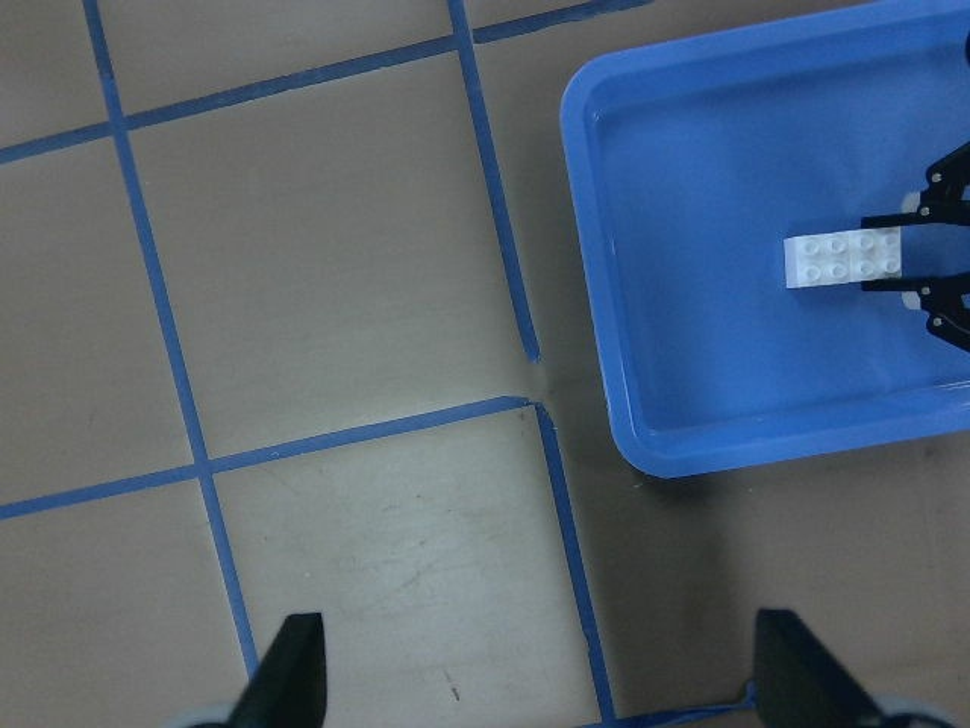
**Question:** How far should I advance the hand so its fingertips are level with the large shallow blue plastic tray at pixel <719, 144> (centimeters)?
**Answer:** 31.4 cm.

**Question:** How far should I advance the hand so its fingertips are level with the white block at pixel <851, 257> (centimeters)?
**Answer:** 28.9 cm.

**Question:** In the hand cam, gripper up or down to aim squarely at the white block at pixel <851, 257>?
**Answer:** Up.

**Question:** Say whether I should move up or down, in my camera's view, to point at the large shallow blue plastic tray at pixel <719, 144>.
**Answer:** Up.

**Question:** How far do I shift left or right to line up with the white block at pixel <851, 257> (centimeters)?
**Answer:** Right 21.4 cm.

**Question:** Tell me the sideways offset of the large shallow blue plastic tray at pixel <719, 144> relative to the end effector. (in centimeters)
**Answer:** Right 13.7 cm.

